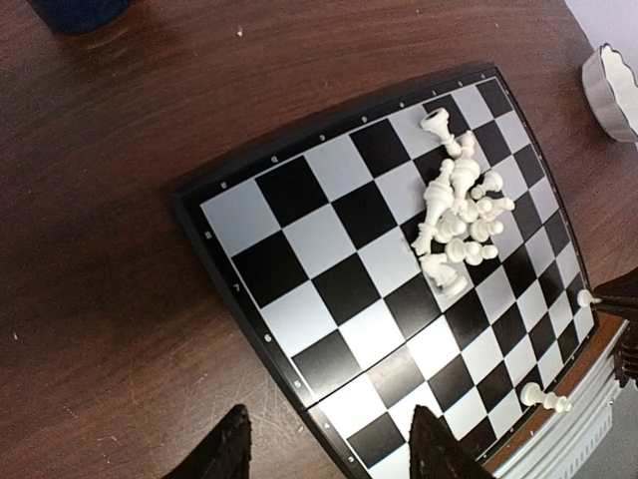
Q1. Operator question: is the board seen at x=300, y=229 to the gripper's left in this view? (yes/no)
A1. Yes.

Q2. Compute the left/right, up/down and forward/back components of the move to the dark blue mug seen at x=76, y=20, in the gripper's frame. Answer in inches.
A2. Shift 6.8 inches to the left, 6.6 inches up and 5.2 inches forward.

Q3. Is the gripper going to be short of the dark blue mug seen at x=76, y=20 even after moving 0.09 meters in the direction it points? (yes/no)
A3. Yes.

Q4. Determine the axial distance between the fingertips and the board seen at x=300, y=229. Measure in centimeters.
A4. 10.9 centimeters.

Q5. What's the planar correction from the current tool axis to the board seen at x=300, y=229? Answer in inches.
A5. The in-plane displacement from the gripper axis to the board seen at x=300, y=229 amounts to 0.7 inches to the left and 0.8 inches up.

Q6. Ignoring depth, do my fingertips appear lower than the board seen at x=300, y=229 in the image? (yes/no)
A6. Yes.

